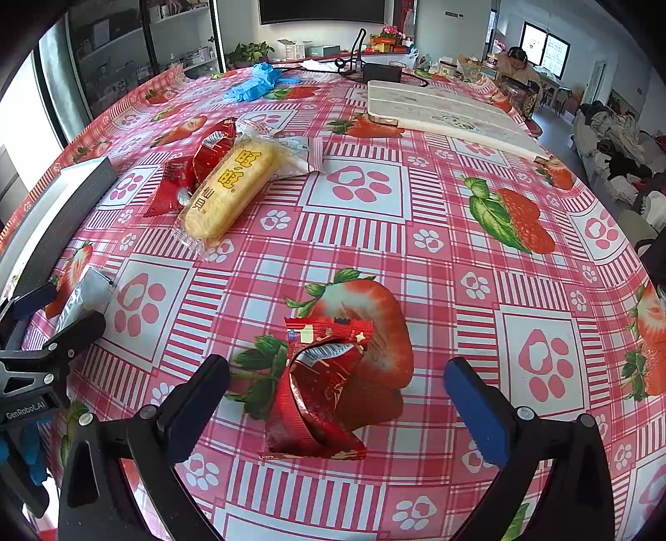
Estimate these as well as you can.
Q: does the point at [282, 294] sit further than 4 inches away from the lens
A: Yes.
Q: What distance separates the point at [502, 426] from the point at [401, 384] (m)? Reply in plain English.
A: Measured in 3D, the distance from the point at [502, 426] to the point at [401, 384] is 0.056 meters.
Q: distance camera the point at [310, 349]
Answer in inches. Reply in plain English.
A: Relative to the camera, the point at [310, 349] sits at a depth of 3.3 inches.
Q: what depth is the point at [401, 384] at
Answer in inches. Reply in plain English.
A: The distance between the lens and the point at [401, 384] is 4.2 inches.
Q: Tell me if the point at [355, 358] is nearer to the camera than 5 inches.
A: Yes.
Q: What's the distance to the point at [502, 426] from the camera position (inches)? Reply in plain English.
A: The estimated depth of the point at [502, 426] from the camera is 2.2 inches.
